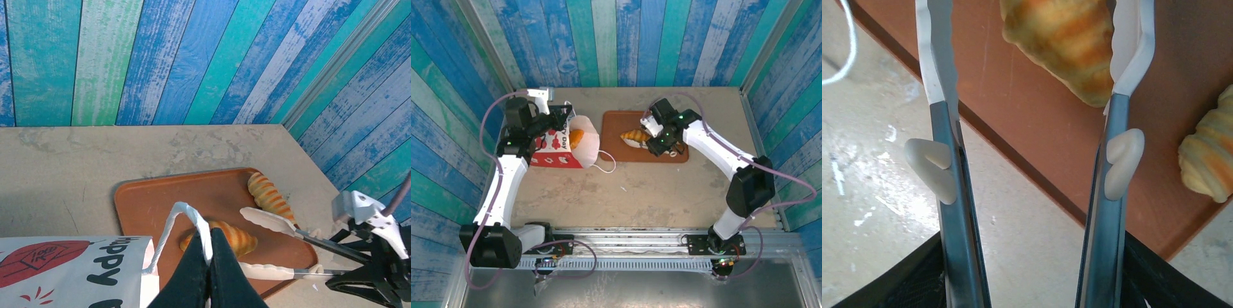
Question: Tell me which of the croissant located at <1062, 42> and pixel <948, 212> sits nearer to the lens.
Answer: It's pixel <948, 212>.

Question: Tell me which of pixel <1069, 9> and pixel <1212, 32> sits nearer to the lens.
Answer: It's pixel <1069, 9>.

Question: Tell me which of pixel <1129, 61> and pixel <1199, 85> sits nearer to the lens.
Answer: It's pixel <1129, 61>.

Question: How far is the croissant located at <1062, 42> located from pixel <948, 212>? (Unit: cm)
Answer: About 15.3 centimeters.

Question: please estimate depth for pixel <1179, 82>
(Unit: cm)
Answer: 21.8 centimeters or so.

